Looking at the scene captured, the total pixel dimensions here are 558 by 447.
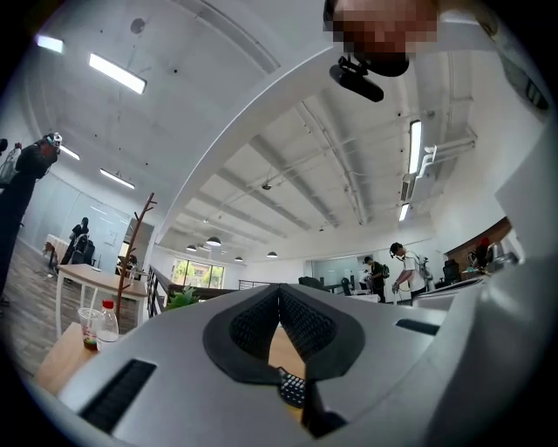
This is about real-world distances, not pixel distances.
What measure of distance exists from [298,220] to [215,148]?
512.7 cm

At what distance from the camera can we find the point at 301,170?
10.501 feet

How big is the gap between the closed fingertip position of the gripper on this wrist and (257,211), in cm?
527.4

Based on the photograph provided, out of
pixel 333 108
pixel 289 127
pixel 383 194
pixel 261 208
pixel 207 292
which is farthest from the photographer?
pixel 261 208

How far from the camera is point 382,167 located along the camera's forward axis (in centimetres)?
257.4

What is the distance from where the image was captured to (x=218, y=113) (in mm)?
1959

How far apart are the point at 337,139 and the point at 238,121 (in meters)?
2.00

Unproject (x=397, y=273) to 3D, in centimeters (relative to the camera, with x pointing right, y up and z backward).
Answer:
(447.2, -197.2, -377.3)

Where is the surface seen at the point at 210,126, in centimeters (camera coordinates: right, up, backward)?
(-137.5, 194.2, -217.8)

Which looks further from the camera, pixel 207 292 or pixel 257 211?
pixel 257 211

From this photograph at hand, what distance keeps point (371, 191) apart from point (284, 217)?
3301 mm

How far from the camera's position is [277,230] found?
6.86 meters

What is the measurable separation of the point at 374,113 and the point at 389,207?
369.6 cm

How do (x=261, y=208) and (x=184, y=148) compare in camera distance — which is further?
(x=261, y=208)

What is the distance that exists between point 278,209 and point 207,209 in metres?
2.82

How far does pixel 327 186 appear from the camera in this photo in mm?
3657

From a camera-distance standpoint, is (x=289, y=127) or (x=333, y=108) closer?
(x=333, y=108)

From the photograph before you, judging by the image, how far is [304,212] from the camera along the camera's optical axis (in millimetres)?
5331

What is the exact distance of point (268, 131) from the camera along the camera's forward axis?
2.32 m

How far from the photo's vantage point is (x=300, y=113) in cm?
174.5

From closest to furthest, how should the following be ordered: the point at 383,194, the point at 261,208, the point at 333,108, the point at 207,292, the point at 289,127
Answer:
1. the point at 207,292
2. the point at 333,108
3. the point at 289,127
4. the point at 383,194
5. the point at 261,208

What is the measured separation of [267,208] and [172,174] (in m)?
3.45

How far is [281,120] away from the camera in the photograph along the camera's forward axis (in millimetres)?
2103

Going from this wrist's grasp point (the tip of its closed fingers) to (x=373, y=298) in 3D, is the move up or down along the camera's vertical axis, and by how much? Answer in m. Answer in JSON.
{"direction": "down", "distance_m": 1.234}

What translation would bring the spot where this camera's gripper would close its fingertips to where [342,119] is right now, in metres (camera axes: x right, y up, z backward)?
(1.110, 1.835, -1.720)

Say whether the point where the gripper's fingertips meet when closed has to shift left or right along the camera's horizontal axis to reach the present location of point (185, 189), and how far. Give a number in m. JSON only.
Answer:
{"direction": "left", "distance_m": 1.322}

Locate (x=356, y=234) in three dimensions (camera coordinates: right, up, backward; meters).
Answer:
(3.399, -0.572, -5.251)
